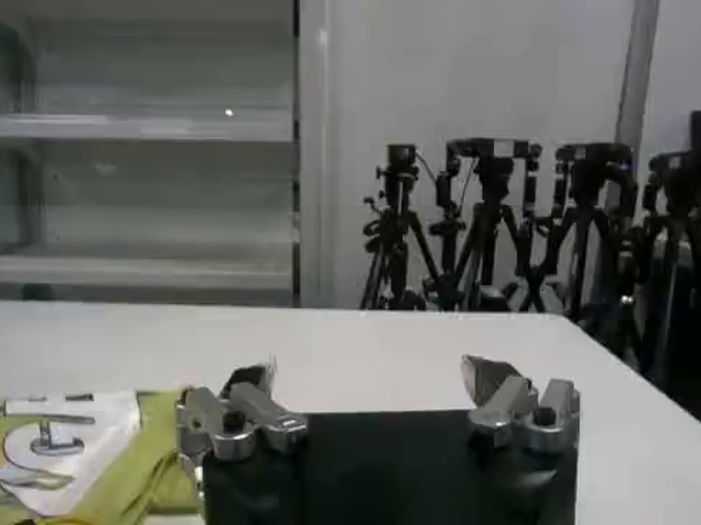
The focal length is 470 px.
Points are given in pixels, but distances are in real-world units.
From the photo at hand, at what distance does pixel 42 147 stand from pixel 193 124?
0.730 m

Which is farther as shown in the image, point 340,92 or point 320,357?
point 340,92

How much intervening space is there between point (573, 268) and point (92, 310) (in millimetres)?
1161

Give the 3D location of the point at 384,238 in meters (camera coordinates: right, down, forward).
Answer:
(0.093, -0.063, 1.278)

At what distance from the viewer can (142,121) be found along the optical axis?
44.79 inches

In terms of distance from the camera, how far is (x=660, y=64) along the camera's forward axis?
1.617 metres

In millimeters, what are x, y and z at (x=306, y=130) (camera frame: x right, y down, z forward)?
(-95, -286, 1037)

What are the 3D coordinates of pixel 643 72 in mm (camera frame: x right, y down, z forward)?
(1022, -664, 1620)

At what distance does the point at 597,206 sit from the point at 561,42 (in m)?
0.685

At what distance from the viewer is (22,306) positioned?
2.425ft

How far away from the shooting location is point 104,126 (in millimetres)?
1142

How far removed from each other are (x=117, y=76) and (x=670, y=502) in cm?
172.1

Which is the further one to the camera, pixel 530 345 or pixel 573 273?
pixel 573 273

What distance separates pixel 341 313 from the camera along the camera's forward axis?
0.722 meters

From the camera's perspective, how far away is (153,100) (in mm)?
1538

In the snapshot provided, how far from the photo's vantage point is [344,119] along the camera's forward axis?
1.674 m

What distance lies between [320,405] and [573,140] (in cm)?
160.3

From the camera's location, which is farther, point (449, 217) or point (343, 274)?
point (343, 274)

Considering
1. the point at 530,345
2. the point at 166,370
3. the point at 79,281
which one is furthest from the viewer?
the point at 79,281

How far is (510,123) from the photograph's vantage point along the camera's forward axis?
168.3cm

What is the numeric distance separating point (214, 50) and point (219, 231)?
0.571m

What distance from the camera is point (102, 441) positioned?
38.7 centimetres

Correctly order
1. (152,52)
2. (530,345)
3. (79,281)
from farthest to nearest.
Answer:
(152,52)
(79,281)
(530,345)
